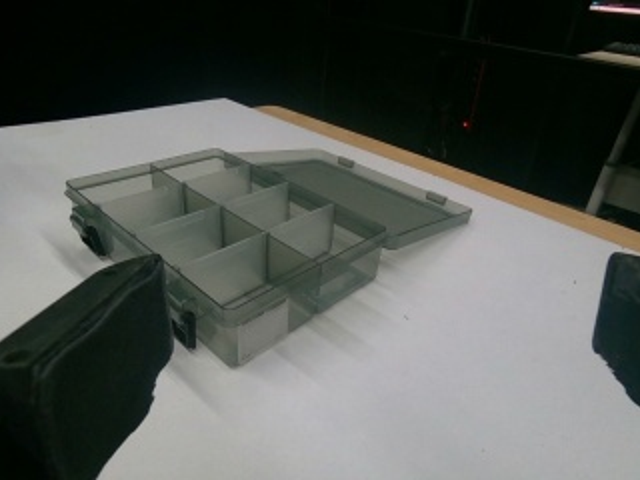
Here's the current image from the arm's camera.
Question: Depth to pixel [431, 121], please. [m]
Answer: Around 1.698m.

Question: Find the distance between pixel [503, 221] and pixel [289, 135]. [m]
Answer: Around 0.304m.

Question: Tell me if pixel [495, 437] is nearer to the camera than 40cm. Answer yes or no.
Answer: Yes.

